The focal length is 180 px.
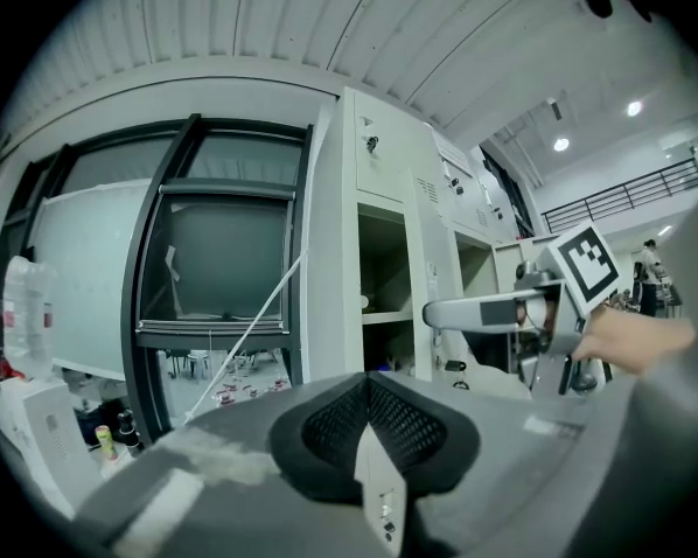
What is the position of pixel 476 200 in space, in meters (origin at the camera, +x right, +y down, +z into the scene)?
(0.470, -0.300, 0.532)

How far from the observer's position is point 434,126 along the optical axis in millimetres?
1264

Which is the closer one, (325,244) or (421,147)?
(325,244)

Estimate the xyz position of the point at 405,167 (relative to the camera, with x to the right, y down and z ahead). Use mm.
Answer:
(141, -289, 398)

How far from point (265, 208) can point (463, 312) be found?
1146 mm

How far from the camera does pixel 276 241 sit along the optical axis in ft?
3.231

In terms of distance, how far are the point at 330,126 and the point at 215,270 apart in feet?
2.929

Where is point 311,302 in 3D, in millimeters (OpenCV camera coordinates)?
(-121, 76, 553)

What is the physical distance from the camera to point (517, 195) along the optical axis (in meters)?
3.403

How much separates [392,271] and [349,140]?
447mm

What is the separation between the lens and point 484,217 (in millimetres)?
530

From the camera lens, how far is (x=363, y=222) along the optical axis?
38.8 centimetres

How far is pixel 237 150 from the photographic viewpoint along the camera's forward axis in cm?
102.9

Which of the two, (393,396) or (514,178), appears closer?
(393,396)

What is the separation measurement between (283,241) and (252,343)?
0.583 meters

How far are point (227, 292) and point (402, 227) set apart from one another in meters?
0.929

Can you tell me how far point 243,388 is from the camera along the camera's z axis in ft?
3.525

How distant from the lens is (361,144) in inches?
14.06

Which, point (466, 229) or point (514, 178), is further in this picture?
point (514, 178)

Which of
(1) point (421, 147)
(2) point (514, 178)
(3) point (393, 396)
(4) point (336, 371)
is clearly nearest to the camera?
(3) point (393, 396)

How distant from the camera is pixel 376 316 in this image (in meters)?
0.348

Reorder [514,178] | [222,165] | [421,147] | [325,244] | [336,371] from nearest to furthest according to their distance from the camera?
[336,371], [325,244], [421,147], [222,165], [514,178]

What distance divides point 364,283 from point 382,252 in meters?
0.152
